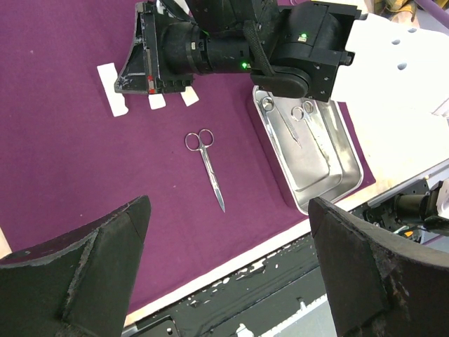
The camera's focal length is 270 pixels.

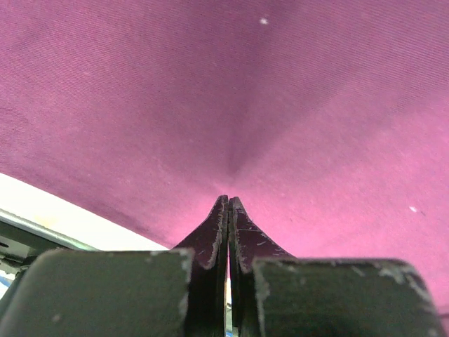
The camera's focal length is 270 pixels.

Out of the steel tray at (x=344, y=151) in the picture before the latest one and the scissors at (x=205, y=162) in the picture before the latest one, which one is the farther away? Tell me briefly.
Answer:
It's the steel tray.
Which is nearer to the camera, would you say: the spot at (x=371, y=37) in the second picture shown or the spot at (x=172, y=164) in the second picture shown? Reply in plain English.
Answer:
Going with the spot at (x=371, y=37) in the second picture shown.
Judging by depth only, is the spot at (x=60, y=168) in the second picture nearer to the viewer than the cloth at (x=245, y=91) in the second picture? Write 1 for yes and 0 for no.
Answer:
0
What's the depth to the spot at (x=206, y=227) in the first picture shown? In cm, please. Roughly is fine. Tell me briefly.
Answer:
Looks like 44 centimeters.
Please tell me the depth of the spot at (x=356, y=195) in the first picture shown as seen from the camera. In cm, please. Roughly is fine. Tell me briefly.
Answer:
Roughly 56 centimeters.
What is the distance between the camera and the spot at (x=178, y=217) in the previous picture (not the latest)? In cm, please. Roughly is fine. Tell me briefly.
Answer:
42 centimeters from the camera.
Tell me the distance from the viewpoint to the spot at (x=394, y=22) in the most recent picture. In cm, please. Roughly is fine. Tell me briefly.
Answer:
10 centimeters from the camera.
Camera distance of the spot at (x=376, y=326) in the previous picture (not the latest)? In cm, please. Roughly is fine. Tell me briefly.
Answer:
Maybe 8 centimeters.
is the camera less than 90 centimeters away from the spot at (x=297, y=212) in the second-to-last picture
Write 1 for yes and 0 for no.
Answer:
1
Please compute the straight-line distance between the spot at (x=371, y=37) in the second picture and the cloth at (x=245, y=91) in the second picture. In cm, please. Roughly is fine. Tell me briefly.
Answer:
Estimated: 5 centimeters.
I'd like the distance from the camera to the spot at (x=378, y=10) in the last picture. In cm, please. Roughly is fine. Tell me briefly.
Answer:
It's 9 centimeters away.
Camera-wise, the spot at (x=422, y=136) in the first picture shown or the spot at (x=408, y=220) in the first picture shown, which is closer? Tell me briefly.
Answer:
That's the spot at (x=408, y=220) in the first picture shown.
